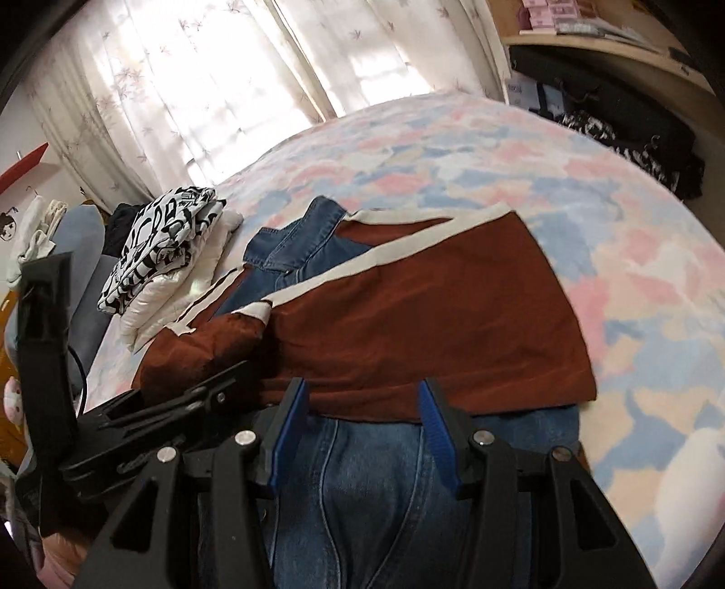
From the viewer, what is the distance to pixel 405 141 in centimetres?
56.3

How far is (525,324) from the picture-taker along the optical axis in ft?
0.643

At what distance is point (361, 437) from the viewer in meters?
0.202

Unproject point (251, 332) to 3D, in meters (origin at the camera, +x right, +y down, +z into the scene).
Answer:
(-0.105, 0.018, 0.244)

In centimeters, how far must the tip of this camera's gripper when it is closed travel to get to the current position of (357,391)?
8.0

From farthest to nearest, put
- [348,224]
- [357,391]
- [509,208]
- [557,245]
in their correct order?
[348,224] → [509,208] → [557,245] → [357,391]

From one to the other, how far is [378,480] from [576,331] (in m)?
0.181

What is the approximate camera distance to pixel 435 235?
30.2cm

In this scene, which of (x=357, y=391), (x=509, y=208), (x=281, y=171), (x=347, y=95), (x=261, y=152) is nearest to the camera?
(x=357, y=391)

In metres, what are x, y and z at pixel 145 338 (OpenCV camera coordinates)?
(-0.468, 0.055, 0.460)

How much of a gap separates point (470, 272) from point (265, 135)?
1.301 m

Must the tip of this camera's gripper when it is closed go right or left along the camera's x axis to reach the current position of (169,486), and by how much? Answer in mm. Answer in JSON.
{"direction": "left", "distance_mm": 52}

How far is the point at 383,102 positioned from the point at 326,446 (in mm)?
1254

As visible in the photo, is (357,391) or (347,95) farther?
(347,95)

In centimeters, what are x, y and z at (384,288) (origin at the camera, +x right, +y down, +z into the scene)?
(2.1, -2.4, 28.3)

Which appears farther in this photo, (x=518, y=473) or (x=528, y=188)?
(x=528, y=188)

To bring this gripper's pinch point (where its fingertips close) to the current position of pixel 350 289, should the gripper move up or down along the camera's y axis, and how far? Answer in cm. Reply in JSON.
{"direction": "up", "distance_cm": 6.1}

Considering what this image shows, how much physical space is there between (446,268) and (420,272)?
27mm

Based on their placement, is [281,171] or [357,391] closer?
[357,391]

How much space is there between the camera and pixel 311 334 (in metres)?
0.272

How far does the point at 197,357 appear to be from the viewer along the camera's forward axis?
200 millimetres

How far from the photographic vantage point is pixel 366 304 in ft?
0.915

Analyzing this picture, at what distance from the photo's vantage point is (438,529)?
12.4 centimetres

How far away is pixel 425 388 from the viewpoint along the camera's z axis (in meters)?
0.107

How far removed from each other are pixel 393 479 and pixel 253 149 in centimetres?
145.3

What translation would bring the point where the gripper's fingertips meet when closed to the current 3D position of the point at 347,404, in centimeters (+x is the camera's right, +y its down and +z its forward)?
(-1.3, 3.3, 7.5)

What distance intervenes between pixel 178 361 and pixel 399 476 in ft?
0.621
